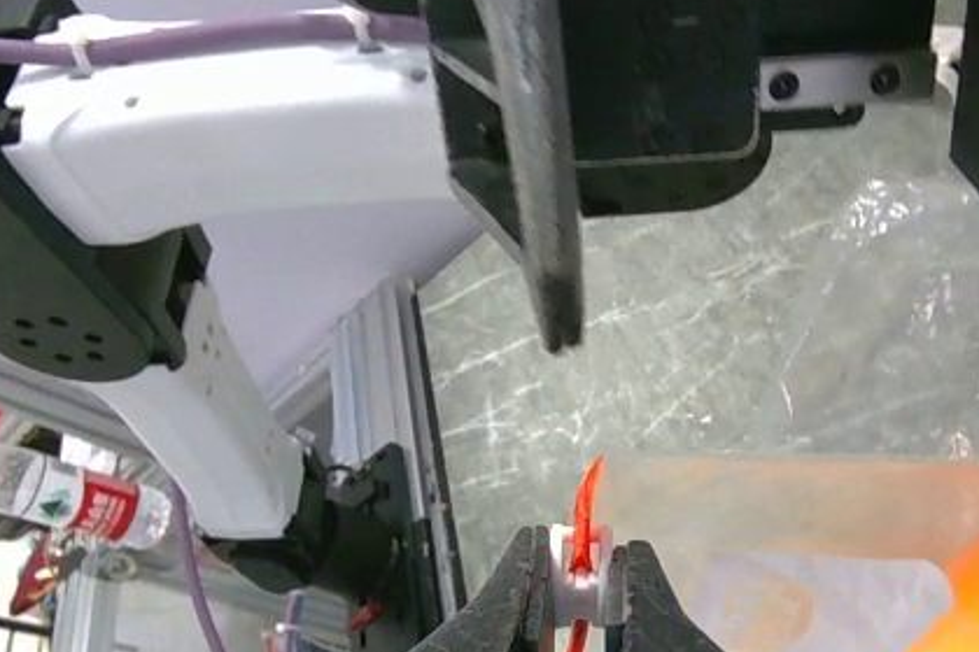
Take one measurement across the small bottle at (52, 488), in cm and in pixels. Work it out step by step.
Actual size ≈ 6.4 cm
Edges: (40, 525), (61, 461)
Size in pixels = sqrt((61 - 40)^2 + (525 - 461)^2) = 67 px
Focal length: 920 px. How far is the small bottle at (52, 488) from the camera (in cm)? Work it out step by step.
Depth = focal length * actual size / size in pixels = 920 * 6.4 / 67 = 87.9 cm
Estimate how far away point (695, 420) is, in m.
0.57
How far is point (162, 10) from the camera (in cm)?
63.0
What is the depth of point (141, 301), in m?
0.36
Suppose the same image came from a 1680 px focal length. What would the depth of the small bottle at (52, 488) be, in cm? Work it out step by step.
Depth = focal length * actual size / size in pixels = 1680 * 6.4 / 67 = 160.5 cm
